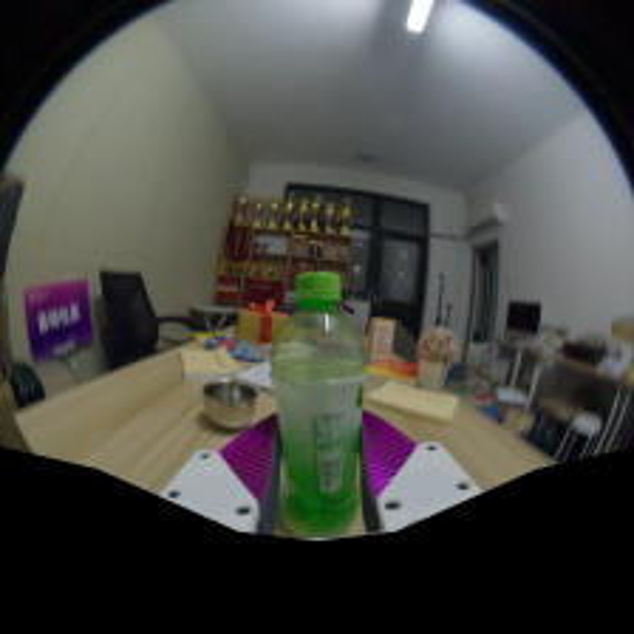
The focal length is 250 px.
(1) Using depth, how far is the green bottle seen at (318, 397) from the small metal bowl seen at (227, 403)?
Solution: about 0.8 feet
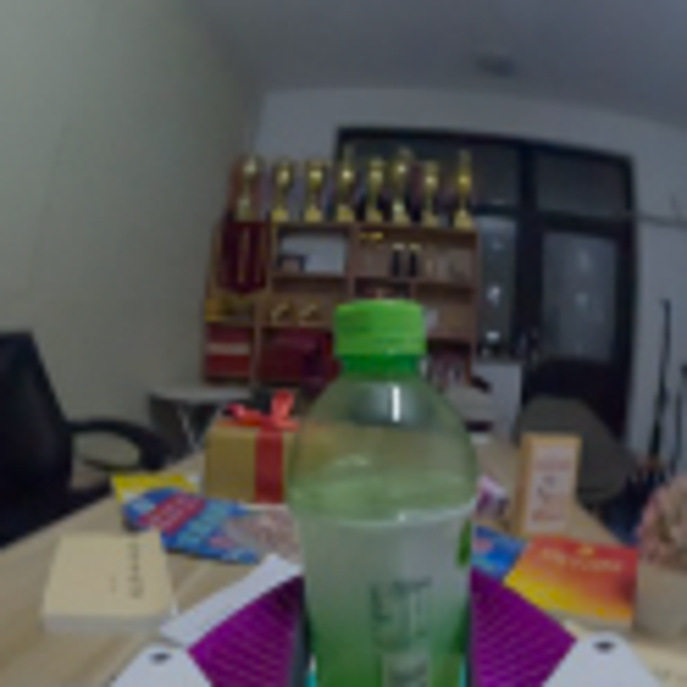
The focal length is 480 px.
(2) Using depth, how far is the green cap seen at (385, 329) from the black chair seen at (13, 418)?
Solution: about 4.9 feet
